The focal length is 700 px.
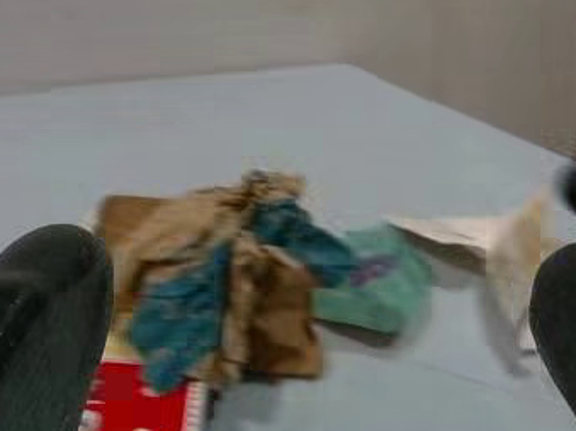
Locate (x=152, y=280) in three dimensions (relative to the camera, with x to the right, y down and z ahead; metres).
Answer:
(-0.055, 0.026, 0.277)

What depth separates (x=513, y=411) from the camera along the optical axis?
0.911ft

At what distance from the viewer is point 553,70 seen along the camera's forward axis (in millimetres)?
1022

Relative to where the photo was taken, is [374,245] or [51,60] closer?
[374,245]

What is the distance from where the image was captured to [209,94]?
79.8 cm

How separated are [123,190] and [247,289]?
23.5 centimetres

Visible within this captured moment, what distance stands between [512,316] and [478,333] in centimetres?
2.5

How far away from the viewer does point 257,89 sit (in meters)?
0.804

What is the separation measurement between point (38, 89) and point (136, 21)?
14.6cm

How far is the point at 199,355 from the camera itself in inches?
10.25

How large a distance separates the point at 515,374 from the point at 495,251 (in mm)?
85

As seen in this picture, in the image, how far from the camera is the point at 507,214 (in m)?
0.458

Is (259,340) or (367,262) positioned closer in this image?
(259,340)

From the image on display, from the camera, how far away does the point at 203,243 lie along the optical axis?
11.35 inches

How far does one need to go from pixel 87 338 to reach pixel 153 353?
6.73 inches

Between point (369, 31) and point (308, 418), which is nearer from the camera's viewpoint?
point (308, 418)

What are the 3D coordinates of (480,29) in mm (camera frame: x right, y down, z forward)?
(261, -254, 942)

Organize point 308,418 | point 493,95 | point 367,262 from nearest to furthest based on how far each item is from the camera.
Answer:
point 308,418
point 367,262
point 493,95

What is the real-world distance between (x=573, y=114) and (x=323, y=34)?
451mm

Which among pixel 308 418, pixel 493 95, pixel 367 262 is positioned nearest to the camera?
pixel 308 418

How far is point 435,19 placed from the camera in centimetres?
91.1

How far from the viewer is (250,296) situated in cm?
28.2

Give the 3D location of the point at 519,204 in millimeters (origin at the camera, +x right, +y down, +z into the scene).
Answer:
(158, -8, 474)
